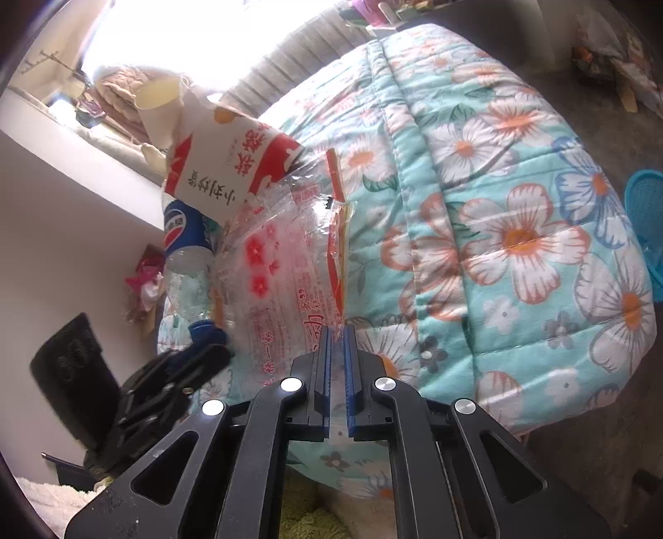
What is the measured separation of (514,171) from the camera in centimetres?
10.8

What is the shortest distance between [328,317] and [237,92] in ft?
6.831

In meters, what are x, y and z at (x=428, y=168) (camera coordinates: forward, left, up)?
(0.144, -0.056, 0.065)

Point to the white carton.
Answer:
[223,166]

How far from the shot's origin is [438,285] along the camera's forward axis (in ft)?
0.387

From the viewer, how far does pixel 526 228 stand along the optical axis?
97mm

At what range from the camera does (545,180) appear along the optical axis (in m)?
0.095

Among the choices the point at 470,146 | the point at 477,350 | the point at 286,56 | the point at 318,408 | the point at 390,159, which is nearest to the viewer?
the point at 318,408

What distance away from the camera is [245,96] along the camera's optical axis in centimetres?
151.1

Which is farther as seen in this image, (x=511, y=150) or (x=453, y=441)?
(x=511, y=150)

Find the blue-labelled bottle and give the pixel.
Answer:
[182, 233]

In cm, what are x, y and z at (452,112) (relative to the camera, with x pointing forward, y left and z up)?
(15.1, -8.6, 12.1)

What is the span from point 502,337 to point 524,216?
6.0 centimetres

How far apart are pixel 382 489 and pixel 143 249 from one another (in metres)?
1.436

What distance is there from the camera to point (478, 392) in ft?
0.293

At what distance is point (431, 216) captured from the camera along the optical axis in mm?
132

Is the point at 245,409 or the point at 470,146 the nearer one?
the point at 245,409

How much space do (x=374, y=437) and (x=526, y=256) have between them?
0.099 meters

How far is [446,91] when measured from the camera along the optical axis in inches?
6.41
